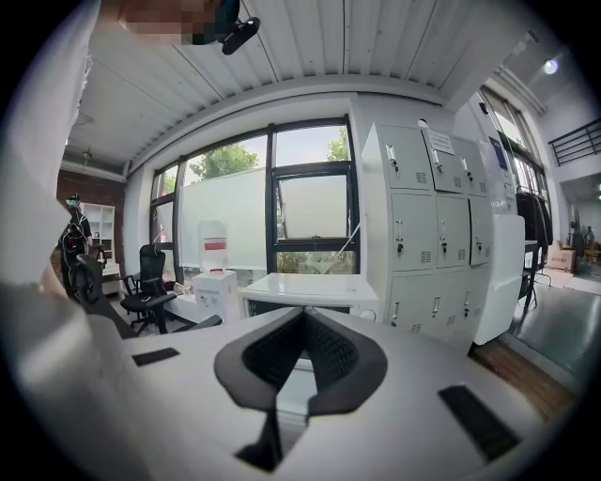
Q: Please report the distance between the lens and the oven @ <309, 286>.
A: Approximately 48.3 cm.
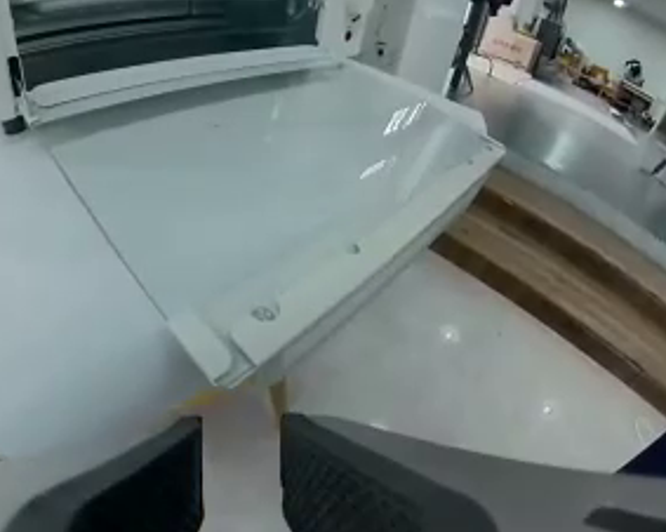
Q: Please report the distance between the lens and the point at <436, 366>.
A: Approximately 102.8 cm.
